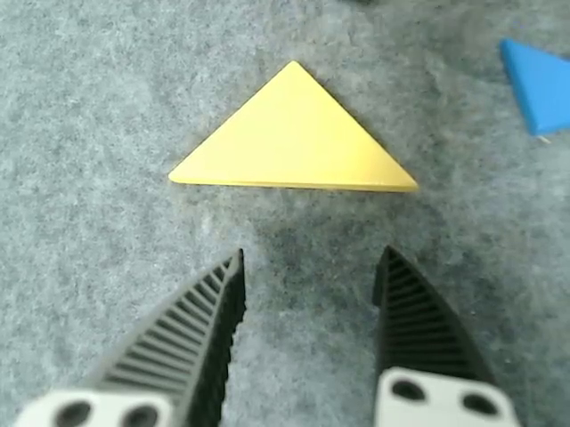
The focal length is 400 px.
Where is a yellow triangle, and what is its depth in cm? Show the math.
Position in the image: (293, 133)
Edges: (293, 187), (298, 62)
Apparent span = √((298 − 293)² + (187 − 62)²) = 125 px
Physical span ≈ 4.4 cm
Distance from the camera = focal length × physical span ÷ apparent span = 400 × 4.4 ÷ 125 = 14.1 cm
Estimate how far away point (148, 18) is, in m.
0.166
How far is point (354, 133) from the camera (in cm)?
13.0
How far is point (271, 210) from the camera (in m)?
0.140
